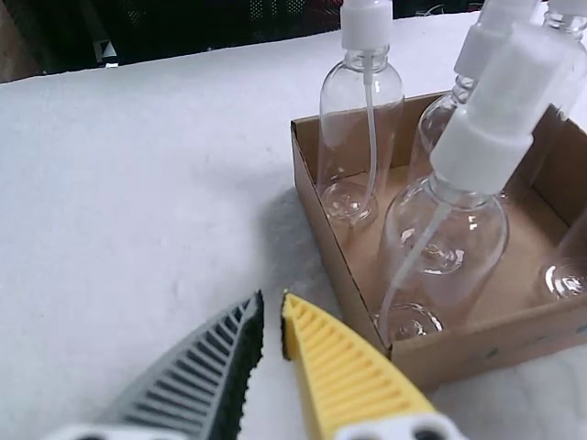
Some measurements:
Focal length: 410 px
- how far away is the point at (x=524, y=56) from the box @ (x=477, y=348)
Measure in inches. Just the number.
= 5
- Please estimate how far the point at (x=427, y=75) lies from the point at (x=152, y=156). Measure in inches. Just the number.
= 10
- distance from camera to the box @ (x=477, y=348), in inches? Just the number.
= 7
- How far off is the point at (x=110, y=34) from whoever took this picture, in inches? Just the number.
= 25
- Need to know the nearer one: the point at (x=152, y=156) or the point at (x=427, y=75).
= point at (x=152, y=156)
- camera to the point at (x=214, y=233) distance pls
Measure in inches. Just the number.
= 11
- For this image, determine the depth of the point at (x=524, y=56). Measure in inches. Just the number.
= 4
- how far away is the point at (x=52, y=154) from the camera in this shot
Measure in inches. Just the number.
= 13
